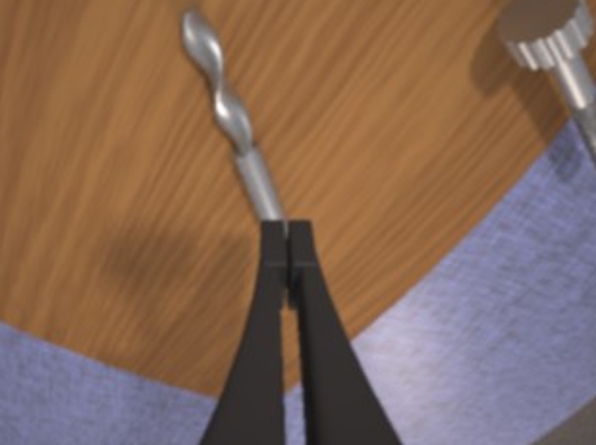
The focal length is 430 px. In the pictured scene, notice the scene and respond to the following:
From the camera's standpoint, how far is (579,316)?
1.006 feet

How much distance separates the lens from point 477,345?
1.000 ft

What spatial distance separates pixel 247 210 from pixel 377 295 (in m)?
0.097

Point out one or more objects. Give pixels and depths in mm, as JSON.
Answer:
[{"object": "bolt", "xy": [550, 39], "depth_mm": 125}]

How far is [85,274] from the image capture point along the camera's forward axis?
217 mm

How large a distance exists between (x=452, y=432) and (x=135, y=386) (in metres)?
0.330

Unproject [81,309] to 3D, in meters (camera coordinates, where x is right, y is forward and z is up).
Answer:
(-0.128, 0.235, -0.054)

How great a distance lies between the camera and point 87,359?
0.891ft

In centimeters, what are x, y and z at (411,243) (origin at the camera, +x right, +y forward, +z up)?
(6.1, 22.6, -1.1)

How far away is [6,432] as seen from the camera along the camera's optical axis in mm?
362

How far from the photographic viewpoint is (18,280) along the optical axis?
0.709ft

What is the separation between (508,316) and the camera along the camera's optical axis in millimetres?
287

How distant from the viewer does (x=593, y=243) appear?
25.2 centimetres
